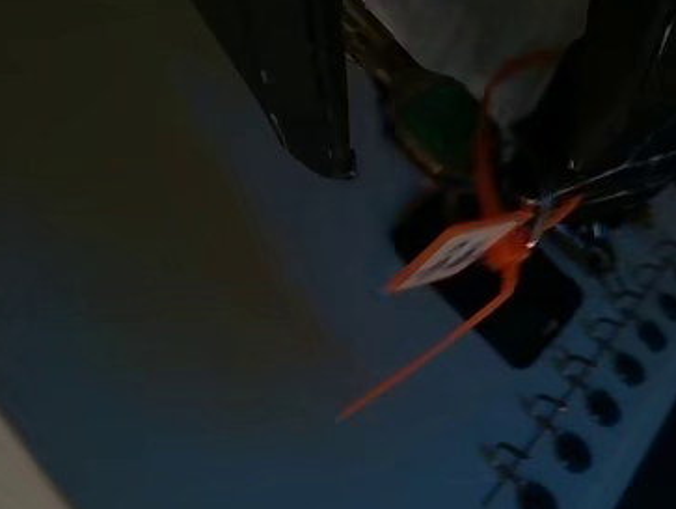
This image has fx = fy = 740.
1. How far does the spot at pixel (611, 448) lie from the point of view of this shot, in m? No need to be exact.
0.41m
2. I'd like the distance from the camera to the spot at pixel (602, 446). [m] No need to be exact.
0.41m
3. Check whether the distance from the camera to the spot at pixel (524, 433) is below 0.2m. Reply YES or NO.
NO
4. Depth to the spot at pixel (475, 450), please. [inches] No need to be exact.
14in
